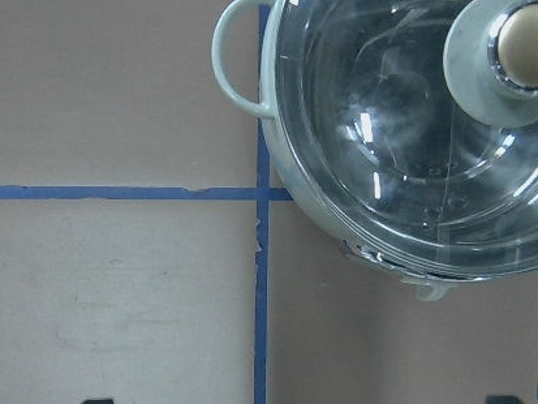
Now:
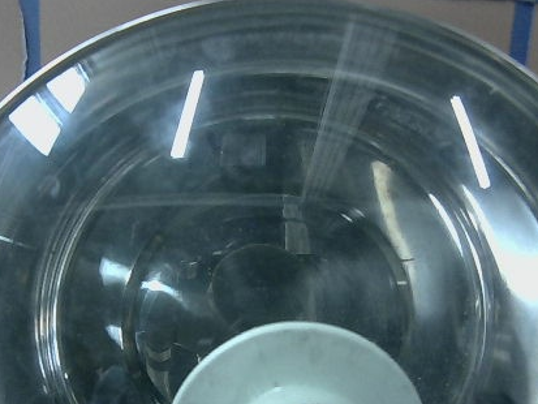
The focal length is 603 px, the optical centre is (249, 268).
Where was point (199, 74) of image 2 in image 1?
out of view
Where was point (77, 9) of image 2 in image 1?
out of view
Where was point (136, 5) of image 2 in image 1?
out of view
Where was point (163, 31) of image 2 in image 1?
out of view
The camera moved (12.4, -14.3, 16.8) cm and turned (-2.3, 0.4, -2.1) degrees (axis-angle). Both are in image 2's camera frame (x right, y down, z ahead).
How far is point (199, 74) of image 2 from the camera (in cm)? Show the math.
Match in image 1: out of view, so can't triangulate
Estimated depth ≈ 18.6 cm
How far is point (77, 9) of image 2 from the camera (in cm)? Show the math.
Match in image 1: out of view, so can't triangulate
Estimated depth ≈ 29.9 cm
